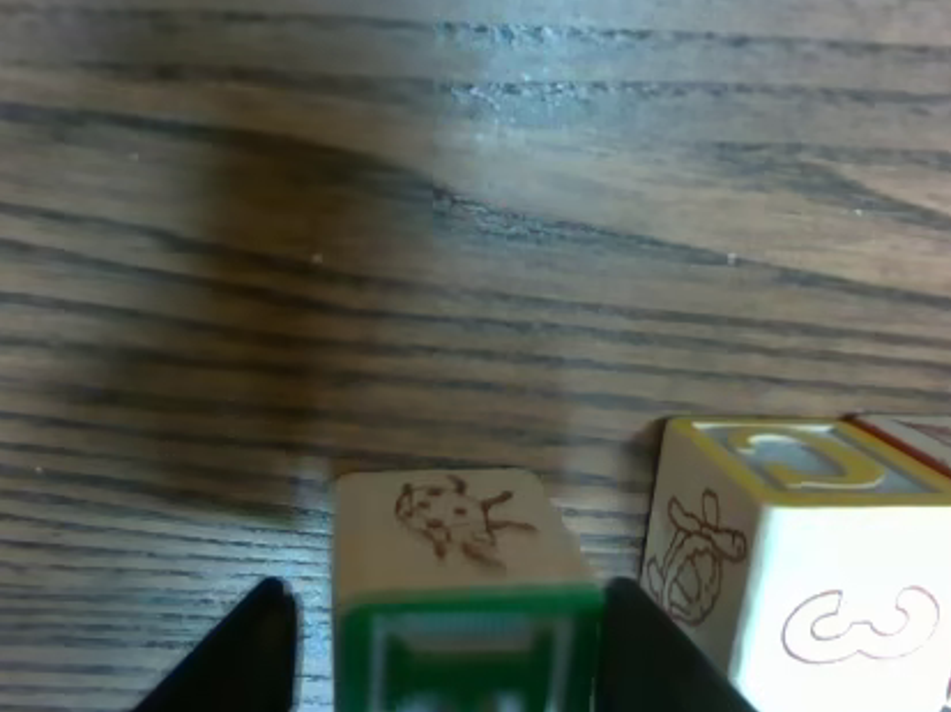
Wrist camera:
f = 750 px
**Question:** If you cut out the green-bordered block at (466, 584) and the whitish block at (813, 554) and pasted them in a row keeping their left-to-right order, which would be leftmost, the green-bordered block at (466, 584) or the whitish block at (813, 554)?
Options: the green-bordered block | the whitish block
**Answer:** the green-bordered block

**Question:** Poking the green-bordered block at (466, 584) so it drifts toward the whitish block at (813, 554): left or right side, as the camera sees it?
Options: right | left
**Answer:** left

